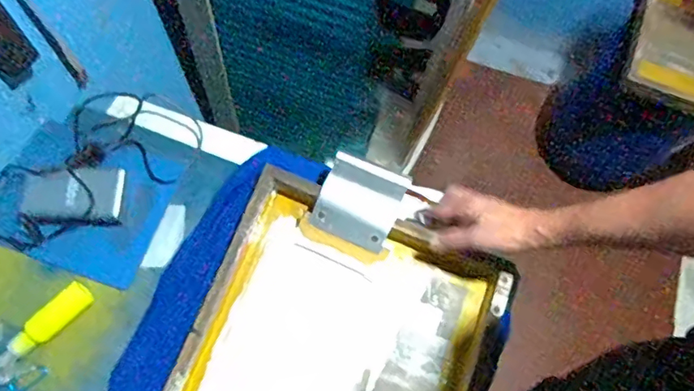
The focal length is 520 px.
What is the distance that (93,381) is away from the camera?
2.081 ft

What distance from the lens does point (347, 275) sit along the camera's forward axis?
27.20 inches

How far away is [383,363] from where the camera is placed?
664 mm

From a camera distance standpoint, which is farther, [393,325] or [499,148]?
[499,148]

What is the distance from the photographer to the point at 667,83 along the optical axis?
40.44 inches

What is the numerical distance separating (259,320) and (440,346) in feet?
0.766

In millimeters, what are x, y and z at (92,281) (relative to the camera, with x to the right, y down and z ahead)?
(-327, 111, 674)

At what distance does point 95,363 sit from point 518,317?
52.7 centimetres

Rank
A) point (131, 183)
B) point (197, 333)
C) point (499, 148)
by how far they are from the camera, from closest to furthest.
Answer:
point (197, 333), point (131, 183), point (499, 148)

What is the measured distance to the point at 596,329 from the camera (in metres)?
0.615

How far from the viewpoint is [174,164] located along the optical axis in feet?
2.415

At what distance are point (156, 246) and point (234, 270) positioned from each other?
0.120 meters

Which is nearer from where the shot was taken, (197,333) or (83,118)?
(197,333)

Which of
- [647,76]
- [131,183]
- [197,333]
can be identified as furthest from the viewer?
[647,76]

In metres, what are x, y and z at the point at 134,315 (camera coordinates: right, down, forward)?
(-0.269, 0.152, 0.667)

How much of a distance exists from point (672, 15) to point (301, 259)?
976 mm

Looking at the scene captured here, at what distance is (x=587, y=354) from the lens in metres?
0.614

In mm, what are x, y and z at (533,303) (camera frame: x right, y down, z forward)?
(233, 135, 657)

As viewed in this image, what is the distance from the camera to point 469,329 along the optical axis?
0.671 metres

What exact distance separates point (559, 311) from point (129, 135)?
62.1 centimetres

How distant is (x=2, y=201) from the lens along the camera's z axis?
69.8 centimetres

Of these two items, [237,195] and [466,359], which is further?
[237,195]

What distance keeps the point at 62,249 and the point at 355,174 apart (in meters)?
0.387
